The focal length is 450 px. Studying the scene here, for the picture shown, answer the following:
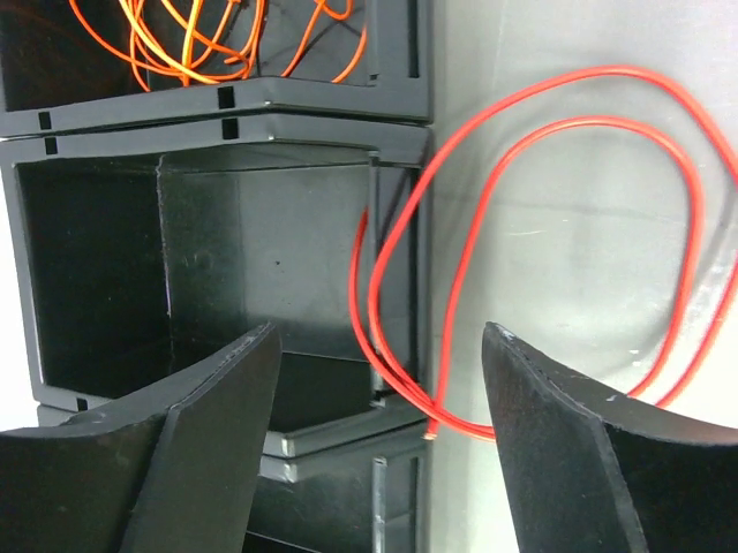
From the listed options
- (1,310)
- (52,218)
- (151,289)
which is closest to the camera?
(52,218)

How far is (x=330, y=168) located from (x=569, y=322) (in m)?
0.131

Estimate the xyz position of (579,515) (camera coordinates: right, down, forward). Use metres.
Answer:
(0.035, 0.040, 0.075)

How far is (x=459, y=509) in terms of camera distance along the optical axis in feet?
0.746

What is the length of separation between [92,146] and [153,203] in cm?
8.8

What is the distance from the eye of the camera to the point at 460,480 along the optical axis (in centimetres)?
22.5

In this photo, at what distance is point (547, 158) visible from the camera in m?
0.188

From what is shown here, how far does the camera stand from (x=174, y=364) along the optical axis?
0.828ft

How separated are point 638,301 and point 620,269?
15mm

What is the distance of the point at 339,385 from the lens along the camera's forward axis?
0.205 meters

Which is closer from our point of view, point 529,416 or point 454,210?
point 529,416

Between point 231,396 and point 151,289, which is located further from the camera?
point 151,289

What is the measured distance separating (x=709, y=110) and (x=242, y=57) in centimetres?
20.6

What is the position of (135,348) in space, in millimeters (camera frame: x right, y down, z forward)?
(-134, 40, 250)

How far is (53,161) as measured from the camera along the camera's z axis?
0.187 metres

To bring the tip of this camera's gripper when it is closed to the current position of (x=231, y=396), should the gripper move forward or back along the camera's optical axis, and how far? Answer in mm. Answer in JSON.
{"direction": "back", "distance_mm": 46}

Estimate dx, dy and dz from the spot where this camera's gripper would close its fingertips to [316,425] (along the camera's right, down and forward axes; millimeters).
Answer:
(-23, 36, 19)

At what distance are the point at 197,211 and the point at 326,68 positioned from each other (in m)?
0.108

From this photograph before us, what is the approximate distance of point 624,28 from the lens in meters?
0.171

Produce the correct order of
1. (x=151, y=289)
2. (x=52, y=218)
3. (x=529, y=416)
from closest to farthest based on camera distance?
(x=529, y=416) < (x=52, y=218) < (x=151, y=289)

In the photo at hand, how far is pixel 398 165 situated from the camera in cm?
17.1

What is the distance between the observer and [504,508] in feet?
0.717

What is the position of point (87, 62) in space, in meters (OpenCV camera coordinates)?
(-0.145, -0.108, 0.223)

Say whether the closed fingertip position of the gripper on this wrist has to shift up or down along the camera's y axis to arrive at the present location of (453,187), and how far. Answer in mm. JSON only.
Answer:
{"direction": "up", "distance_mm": 60}

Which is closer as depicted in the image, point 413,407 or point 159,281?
point 413,407

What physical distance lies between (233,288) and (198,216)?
0.046 meters

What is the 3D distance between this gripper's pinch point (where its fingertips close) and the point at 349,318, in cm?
8.1
